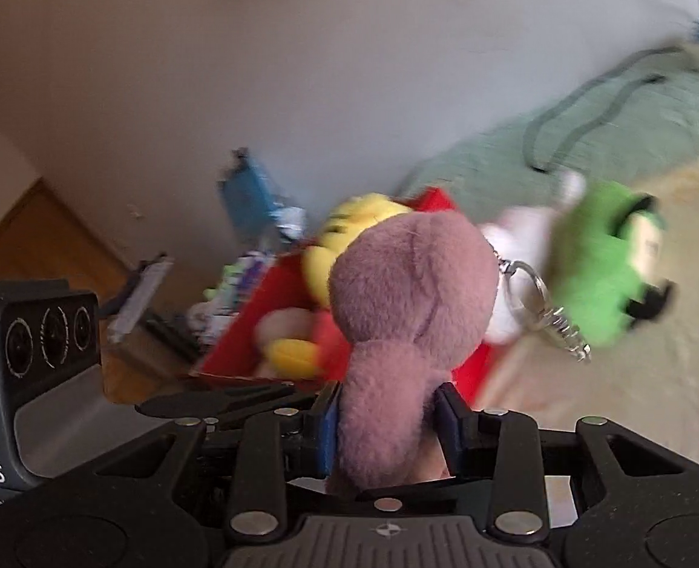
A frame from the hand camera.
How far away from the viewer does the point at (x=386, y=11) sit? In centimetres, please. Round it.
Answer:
It's about 67 cm away.
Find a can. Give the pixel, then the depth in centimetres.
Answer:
This image doesn't seem to have a can in it.
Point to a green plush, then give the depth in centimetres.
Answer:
(x=606, y=264), 25 cm
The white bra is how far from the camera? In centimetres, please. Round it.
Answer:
I can't spot any white bra.
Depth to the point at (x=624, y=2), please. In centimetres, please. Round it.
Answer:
Depth: 45 cm.
